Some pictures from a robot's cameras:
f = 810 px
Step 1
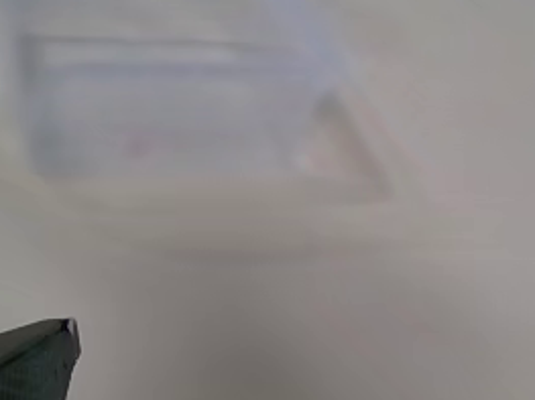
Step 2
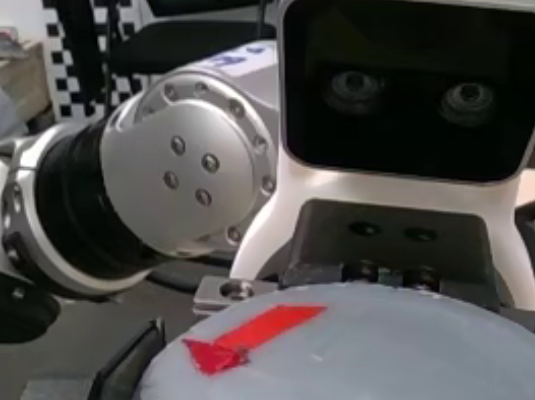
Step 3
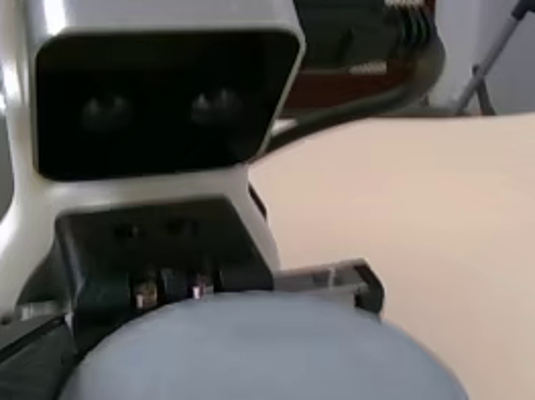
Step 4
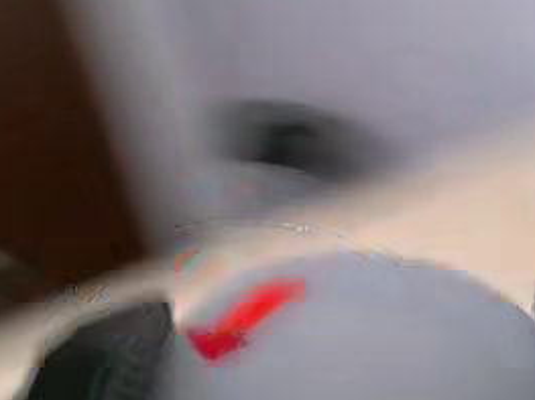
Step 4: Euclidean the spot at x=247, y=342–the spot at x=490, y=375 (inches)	1.1
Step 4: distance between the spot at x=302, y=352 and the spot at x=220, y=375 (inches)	0.4
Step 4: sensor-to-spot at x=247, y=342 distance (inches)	3.7
